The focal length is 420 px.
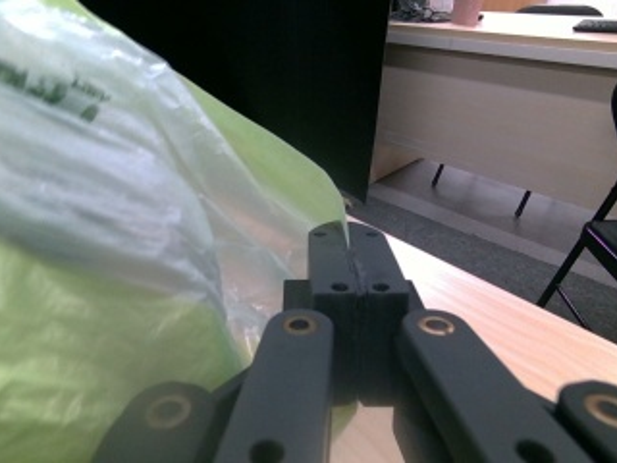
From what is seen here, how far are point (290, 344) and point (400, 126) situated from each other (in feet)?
5.863

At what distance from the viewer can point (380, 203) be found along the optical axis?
1.895 m

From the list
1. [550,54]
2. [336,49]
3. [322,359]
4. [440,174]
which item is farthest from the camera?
[440,174]

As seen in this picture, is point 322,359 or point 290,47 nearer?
point 322,359

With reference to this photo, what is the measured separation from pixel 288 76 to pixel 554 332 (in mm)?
1410

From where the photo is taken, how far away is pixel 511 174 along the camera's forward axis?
1.472 m

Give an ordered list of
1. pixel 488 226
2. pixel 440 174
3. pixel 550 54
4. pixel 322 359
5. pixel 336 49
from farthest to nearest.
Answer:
pixel 440 174, pixel 488 226, pixel 336 49, pixel 550 54, pixel 322 359

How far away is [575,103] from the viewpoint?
1.235 metres

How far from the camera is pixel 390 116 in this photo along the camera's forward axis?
176.2cm

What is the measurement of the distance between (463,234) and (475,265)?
19.8 centimetres

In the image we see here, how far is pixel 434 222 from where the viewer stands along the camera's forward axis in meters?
1.743

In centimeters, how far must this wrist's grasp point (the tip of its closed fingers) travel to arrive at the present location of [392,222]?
168.0

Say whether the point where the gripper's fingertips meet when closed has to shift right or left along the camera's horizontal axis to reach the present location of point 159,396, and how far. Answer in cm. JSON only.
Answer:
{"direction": "left", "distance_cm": 3.0}

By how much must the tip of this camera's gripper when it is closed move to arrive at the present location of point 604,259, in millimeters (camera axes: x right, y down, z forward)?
(640, 53, 802)

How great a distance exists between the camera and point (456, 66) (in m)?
1.465

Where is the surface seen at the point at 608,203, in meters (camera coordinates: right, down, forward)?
(0.704, -0.066, 0.981)

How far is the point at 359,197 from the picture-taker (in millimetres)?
1646

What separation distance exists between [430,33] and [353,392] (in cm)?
163.5

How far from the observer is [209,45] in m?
1.460

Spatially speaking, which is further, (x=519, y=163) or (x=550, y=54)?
(x=519, y=163)

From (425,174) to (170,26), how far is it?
133.8 centimetres

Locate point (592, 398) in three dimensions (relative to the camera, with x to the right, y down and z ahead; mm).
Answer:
(38, 22, 55)

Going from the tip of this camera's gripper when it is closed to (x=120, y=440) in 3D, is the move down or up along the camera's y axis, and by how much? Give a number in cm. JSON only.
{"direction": "down", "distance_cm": 1.8}

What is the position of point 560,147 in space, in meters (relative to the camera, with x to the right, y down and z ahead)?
(0.795, -0.265, 1.319)

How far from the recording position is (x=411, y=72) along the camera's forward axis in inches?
63.24

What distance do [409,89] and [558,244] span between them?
0.816 meters

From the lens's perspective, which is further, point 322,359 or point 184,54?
point 184,54
